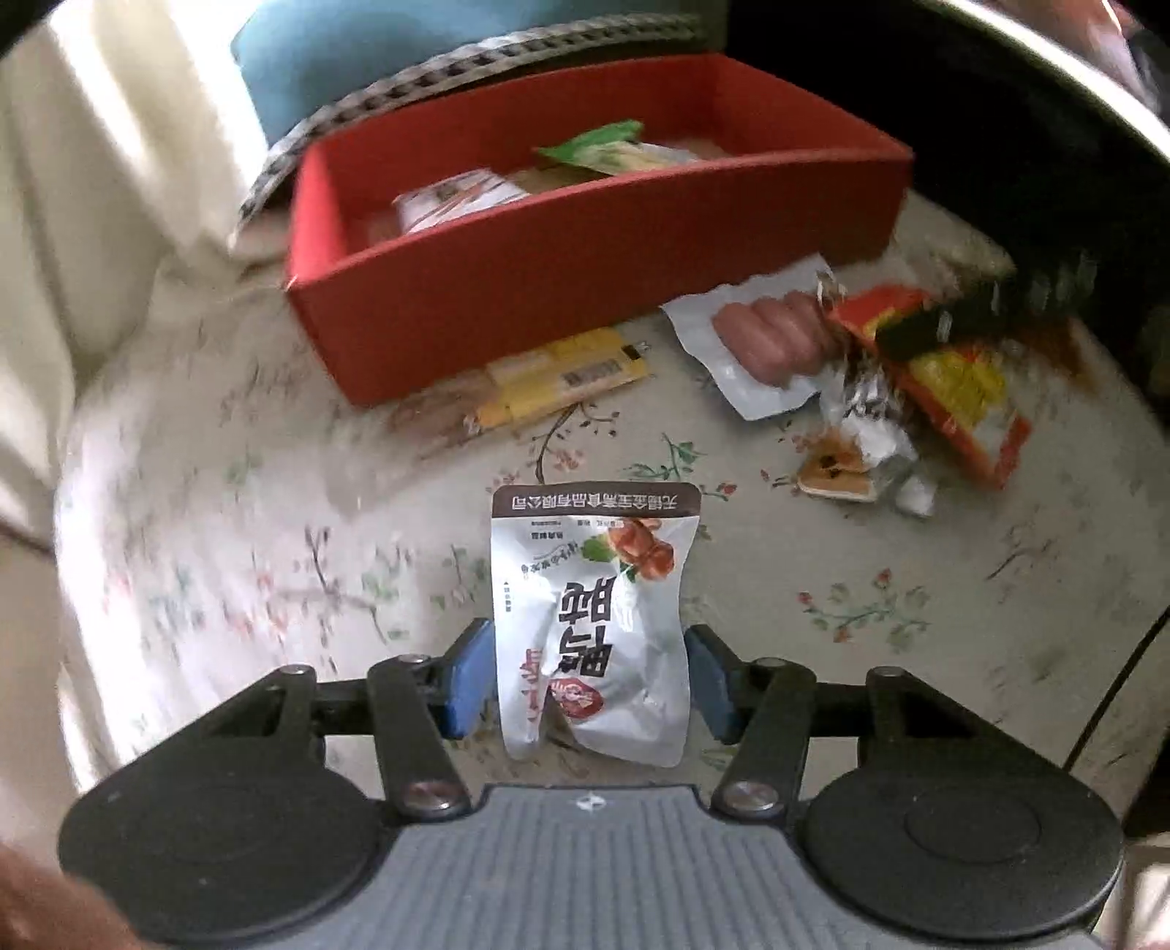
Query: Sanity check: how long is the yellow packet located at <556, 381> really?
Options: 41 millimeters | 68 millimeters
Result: 68 millimeters
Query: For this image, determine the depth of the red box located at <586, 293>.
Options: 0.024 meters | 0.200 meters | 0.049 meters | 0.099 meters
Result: 0.200 meters
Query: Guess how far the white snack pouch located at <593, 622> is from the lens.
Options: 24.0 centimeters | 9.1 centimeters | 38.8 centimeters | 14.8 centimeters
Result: 14.8 centimeters
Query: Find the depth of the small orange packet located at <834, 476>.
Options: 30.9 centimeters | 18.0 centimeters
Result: 18.0 centimeters
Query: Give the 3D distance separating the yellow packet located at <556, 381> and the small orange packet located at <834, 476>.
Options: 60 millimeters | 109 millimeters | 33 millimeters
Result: 109 millimeters
